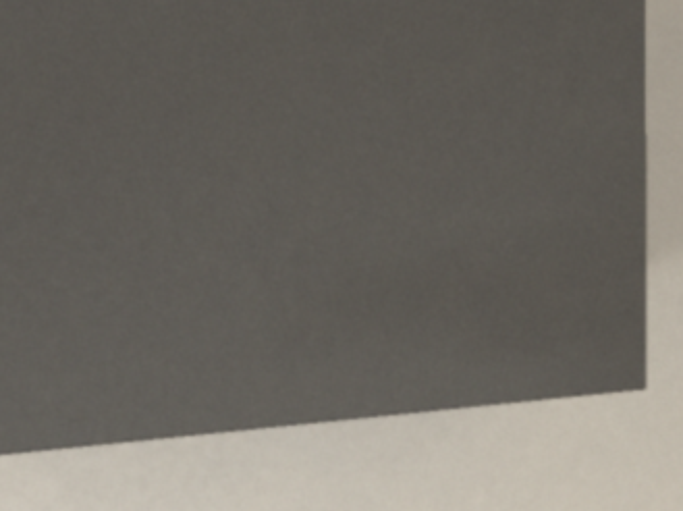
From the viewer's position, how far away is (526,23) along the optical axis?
0.187m

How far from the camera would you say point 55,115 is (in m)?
0.171

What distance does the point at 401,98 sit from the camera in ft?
0.602

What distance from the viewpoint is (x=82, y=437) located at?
0.579ft

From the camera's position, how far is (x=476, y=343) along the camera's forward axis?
7.51 inches

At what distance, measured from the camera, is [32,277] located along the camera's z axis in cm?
17.2

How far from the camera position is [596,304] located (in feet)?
0.641

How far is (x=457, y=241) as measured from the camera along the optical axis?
0.617ft
